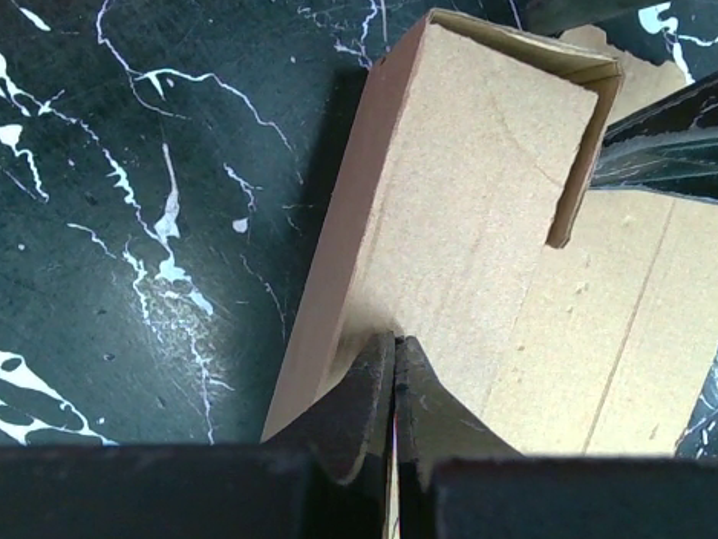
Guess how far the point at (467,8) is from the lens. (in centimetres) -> 22.5 centimetres, roughly.
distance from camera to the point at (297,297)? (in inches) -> The point at (297,297) sits about 9.3 inches away.
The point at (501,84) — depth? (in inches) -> The camera is 5.5 inches from the point at (501,84).
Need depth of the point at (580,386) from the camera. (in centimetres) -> It's about 25.6 centimetres away.
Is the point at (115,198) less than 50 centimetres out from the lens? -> Yes
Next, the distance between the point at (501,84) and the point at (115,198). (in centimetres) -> I'd say 14.6 centimetres.
